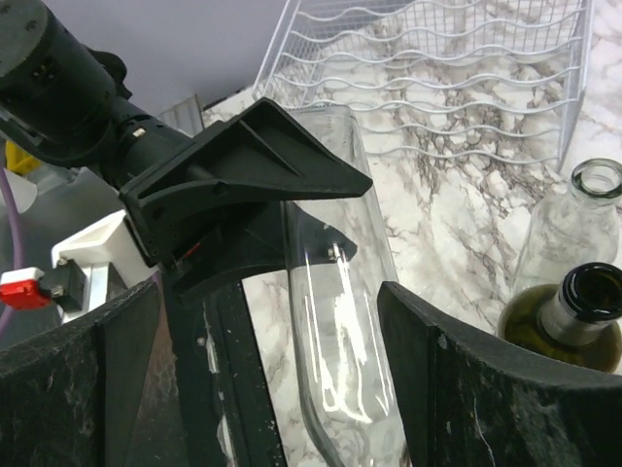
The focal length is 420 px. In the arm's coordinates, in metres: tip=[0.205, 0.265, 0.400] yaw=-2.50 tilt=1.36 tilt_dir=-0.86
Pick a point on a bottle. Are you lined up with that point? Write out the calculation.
Bottle: pixel (572, 226)
Spot straight below the gripper: (309, 324)
Error right in the picture ≈ 0.153 m
Error up in the picture ≈ 0.083 m
Picture right, in the arm's axes = (cos(yaw), sin(yaw)) = (cos(-2.50), sin(-2.50)) = (-0.801, -0.598)
Picture up, in the arm's axes = (-sin(yaw), cos(yaw)) = (0.598, -0.801)
Move = error right * picture right + error up * picture up = 0.153 * (-0.801, -0.598) + 0.083 * (0.598, -0.801) = (-0.073, -0.158) m
Target = tip + move = (0.205, 0.265) + (-0.073, -0.158) = (0.132, 0.107) m
Distance to move = sqrt((-0.073)^2 + (-0.158)^2) = 0.174 m
Lined up (within 0.02 m)? 0.174 >= 0.02, so no
